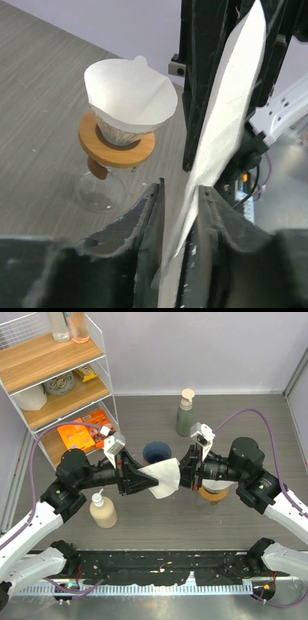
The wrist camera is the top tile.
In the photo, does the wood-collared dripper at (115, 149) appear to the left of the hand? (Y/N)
Y.
